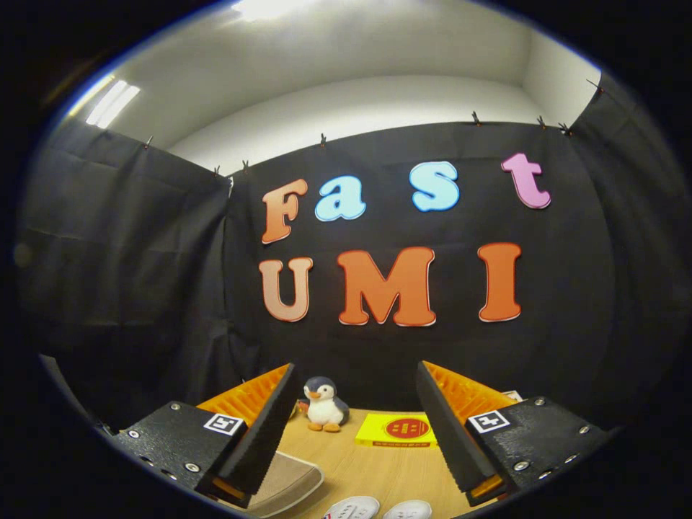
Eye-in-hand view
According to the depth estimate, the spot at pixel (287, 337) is 105.4cm from the camera.
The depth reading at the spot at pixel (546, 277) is 63.2cm.
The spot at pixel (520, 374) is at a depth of 59.6cm.
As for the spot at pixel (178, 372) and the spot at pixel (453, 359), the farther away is the spot at pixel (178, 372).
